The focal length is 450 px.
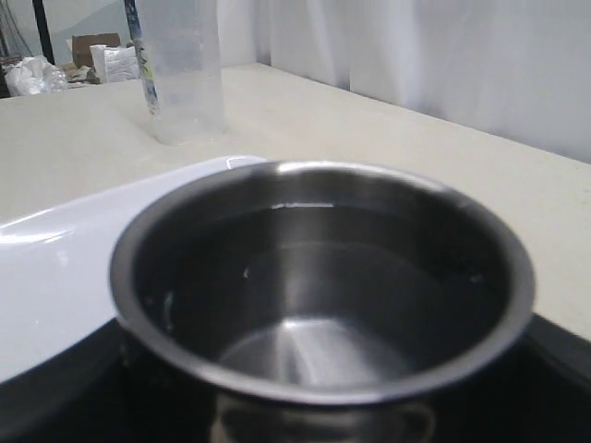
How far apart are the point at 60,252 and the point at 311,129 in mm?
258

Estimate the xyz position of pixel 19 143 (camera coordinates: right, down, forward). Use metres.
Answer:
(-0.253, -0.055, 0.422)

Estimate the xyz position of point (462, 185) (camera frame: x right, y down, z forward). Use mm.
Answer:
(119, -12, 326)

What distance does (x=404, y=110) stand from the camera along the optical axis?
1.609 feet

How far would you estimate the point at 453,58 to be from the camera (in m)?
0.438

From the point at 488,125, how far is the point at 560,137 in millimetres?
66

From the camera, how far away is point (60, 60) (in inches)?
140.89

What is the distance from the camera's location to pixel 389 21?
481mm

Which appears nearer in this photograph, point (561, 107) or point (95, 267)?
point (95, 267)

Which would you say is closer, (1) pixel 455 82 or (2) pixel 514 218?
(2) pixel 514 218

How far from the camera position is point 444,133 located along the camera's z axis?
1.390 feet

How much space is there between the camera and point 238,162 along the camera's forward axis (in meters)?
0.337

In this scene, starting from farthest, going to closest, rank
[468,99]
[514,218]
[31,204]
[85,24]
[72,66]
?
[85,24] → [72,66] → [468,99] → [31,204] → [514,218]

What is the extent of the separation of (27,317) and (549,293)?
0.246 m

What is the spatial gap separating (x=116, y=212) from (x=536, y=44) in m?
0.344

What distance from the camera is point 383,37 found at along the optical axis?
49.2 centimetres

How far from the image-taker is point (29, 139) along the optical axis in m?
0.432

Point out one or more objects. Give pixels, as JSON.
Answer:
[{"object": "cup", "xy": [323, 277]}]
